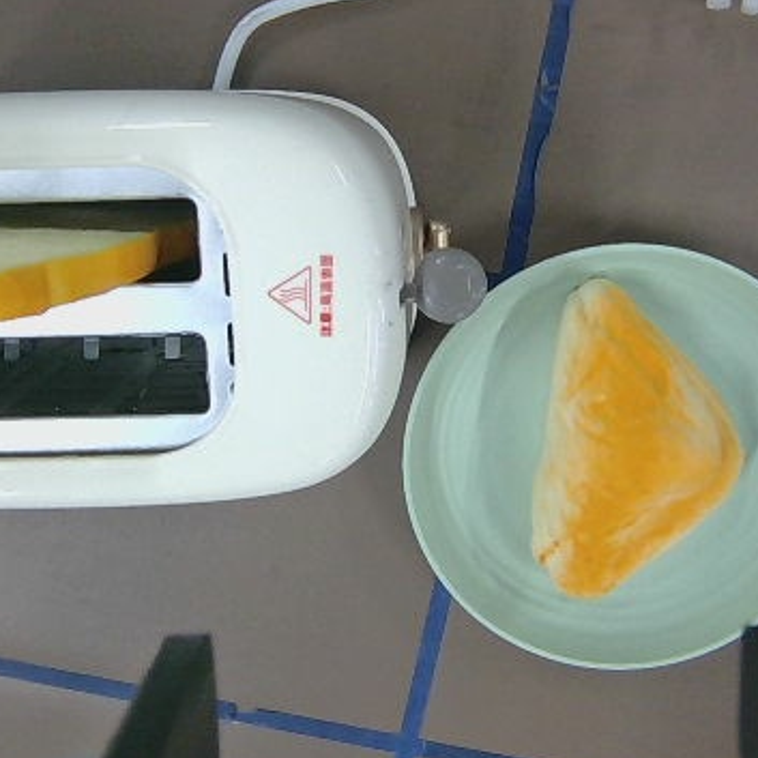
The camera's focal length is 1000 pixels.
(1) How wide is the round grey knob located at <449, 280>, so I know how far to open the claw?
[a] 2.3 cm [b] 0.3 cm [c] 1.1 cm [d] 0.5 cm
Solution: a
(2) At what distance from the camera does the round grey knob located at <449, 280> appear?
[a] 13.7 cm [b] 47.4 cm [c] 20.7 cm [d] 31.3 cm
Solution: d
